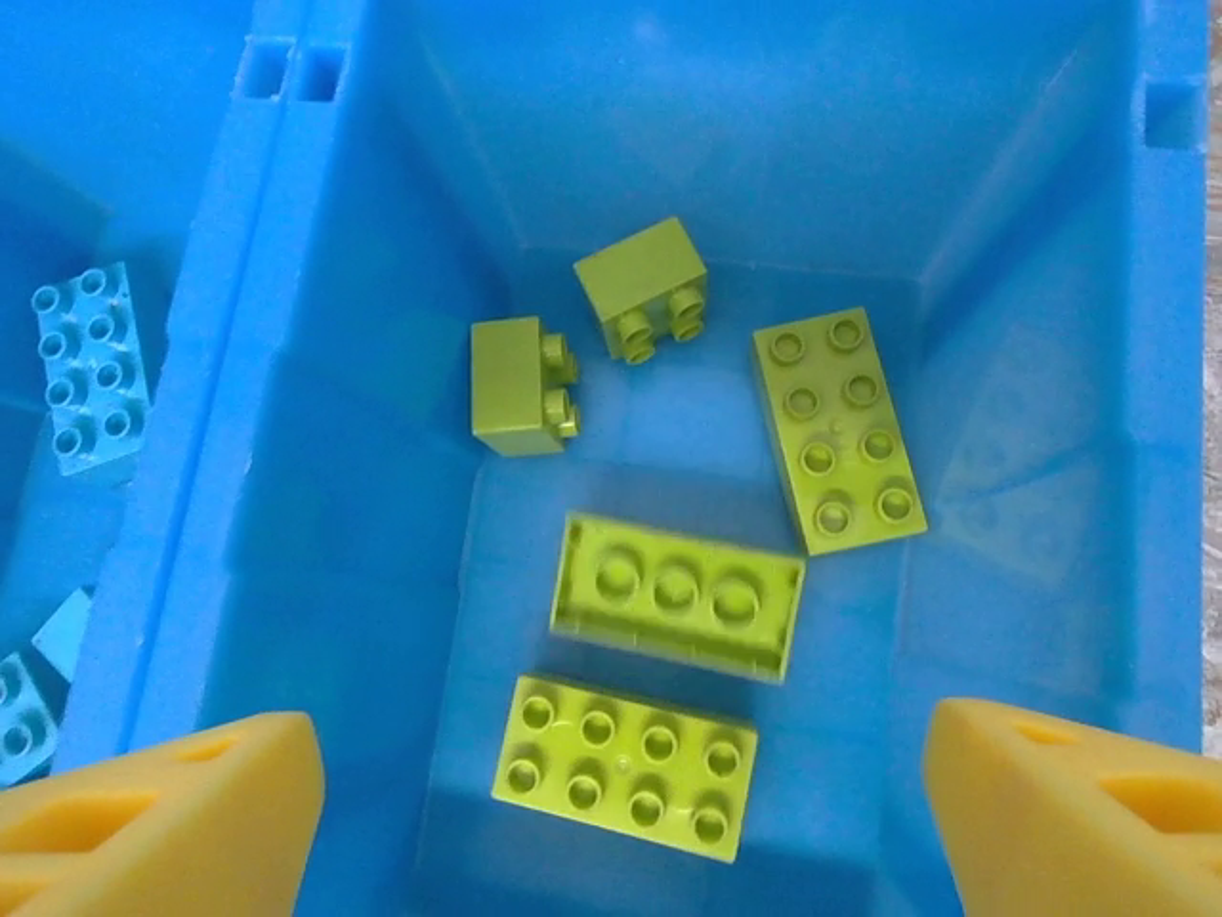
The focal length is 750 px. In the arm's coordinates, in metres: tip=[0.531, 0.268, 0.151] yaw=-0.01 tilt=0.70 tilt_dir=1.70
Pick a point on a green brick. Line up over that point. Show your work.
Green brick: pixel (659, 774)
Spot straight below the gripper: (673, 691)
Gap right in the image ≈ -0.004 m
Gap up in the image ≈ -0.020 m
Image right, in the arm's axes = (cos(yaw), sin(yaw)) = (cos(-0.01), sin(-0.01)) = (1.000, -0.010)
Image up, in the arm's axes = (-sin(yaw), cos(yaw)) = (0.010, 1.000)
Move = gap right * image right + gap up * image up = -0.004 * (1.000, -0.010) + (-0.020) * (0.010, 1.000) = (-0.004, -0.020) m
New position = tip + move = (0.531, 0.268) + (-0.004, -0.020) = (0.527, 0.248) m
Distance to move = sqrt((-0.004)^2 + (-0.020)^2) = 0.02040 m
Lined up already (within 0.02 m)? 0.02040 >= 0.02, so no
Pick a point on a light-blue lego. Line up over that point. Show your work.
Light-blue lego: pixel (86, 319)
Spot straight below the gripper: (673, 691)
Gap right in the image ≈ -0.180 m
Gap up in the image ≈ 0.115 m
Image right, in the arm's axes = (cos(yaw), sin(yaw)) = (cos(-0.01), sin(-0.01)) = (1.000, -0.010)
Image up, in the arm's axes = (-sin(yaw), cos(yaw)) = (0.010, 1.000)
Move = gap right * image right + gap up * image up = -0.180 * (1.000, -0.010) + 0.115 * (0.010, 1.000) = (-0.179, 0.117) m
New position = tip + move = (0.531, 0.268) + (-0.179, 0.117) = (0.352, 0.385) m
Distance to move = sqrt((-0.179)^2 + 0.117^2) = 0.214 m
Lined up already (within 0.02 m)? 0.214 >= 0.02, so no
